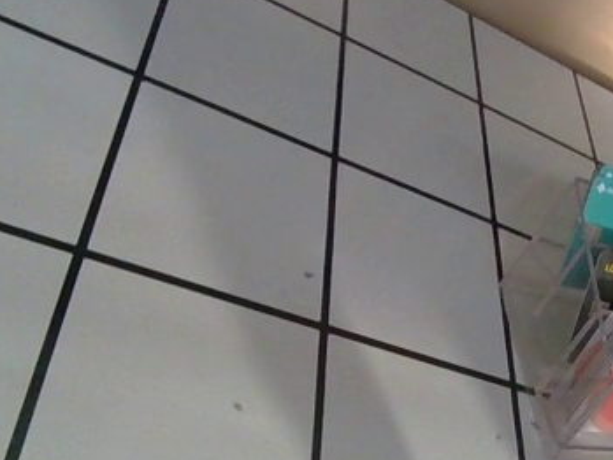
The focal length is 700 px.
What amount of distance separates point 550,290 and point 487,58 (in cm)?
21.4

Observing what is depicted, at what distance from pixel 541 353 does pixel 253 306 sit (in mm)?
144

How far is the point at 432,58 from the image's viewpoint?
1.464 feet

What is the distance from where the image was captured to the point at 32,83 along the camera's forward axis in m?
0.293

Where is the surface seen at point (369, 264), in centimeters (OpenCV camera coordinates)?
(2.9, 1.6, 31.9)

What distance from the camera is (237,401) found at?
251mm

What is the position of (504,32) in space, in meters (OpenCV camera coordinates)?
(0.160, -0.158, 0.557)

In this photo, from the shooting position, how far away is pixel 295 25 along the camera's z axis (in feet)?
1.310

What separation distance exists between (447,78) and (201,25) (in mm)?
163

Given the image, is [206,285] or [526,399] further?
[526,399]

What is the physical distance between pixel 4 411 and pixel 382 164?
0.219 metres

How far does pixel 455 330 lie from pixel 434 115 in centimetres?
14.8

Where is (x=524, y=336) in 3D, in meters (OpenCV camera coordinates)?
(0.107, 0.052, 0.333)

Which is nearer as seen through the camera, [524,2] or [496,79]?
[496,79]

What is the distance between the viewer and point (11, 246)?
0.248 metres

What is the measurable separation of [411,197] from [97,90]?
15.9 centimetres

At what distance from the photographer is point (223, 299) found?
274 millimetres

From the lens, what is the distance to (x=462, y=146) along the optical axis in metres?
0.408

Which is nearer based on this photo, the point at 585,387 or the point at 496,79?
the point at 585,387

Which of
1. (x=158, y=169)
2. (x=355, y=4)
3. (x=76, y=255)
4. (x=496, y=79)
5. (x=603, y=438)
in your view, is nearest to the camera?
(x=76, y=255)

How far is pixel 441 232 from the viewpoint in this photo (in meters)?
0.355

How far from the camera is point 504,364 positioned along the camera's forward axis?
0.321 m

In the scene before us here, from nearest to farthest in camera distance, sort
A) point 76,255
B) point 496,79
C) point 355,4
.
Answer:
point 76,255 → point 355,4 → point 496,79
